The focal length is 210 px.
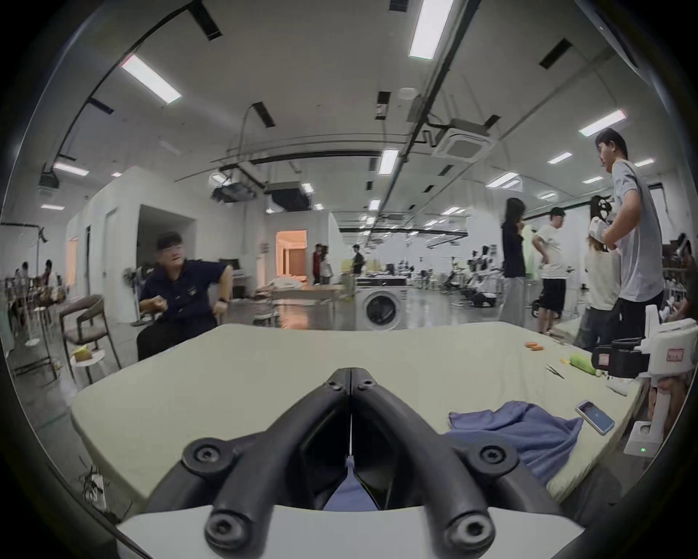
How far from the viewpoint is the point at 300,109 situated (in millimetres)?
4231

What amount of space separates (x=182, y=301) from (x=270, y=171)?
22.313ft

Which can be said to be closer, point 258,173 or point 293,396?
point 293,396

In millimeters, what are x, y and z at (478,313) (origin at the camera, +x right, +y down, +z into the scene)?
(2927, 751, 4060)

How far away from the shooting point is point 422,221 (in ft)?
27.672

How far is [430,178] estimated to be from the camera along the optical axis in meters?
8.176

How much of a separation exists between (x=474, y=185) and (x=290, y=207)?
681.7 centimetres

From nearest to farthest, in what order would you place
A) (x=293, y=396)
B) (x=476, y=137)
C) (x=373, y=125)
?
(x=293, y=396) → (x=476, y=137) → (x=373, y=125)

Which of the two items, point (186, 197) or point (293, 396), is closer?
point (293, 396)

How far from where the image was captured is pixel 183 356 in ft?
2.188

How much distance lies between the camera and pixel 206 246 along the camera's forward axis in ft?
16.062

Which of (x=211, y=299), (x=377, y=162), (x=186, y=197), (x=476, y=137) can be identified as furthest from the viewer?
(x=377, y=162)

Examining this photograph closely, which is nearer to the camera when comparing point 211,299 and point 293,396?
point 293,396

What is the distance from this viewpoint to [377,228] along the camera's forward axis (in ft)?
27.830

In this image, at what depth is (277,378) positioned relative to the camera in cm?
63.3

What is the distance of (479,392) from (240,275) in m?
6.714

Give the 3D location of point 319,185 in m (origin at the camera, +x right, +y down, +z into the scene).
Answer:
(-1.338, -4.243, 8.579)

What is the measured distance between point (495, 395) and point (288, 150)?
769.8 cm

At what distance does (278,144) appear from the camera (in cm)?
560.1

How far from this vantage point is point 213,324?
1372 mm

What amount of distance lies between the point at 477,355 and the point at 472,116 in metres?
6.433

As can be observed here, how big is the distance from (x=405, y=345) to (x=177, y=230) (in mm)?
6445

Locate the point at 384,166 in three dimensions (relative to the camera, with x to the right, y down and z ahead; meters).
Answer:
(0.838, -2.730, 4.442)
